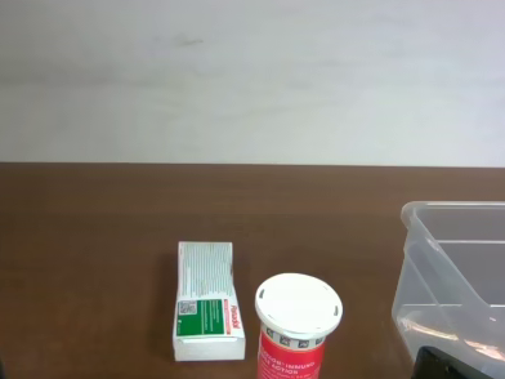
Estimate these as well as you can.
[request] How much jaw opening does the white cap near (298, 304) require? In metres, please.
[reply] 0.03 m.
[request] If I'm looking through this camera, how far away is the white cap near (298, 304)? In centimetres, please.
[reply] 16 cm.
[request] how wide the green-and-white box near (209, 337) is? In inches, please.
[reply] 2 in.
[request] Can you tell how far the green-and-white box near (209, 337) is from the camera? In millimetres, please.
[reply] 294 mm.
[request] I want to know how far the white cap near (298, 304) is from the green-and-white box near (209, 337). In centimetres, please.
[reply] 14 cm.
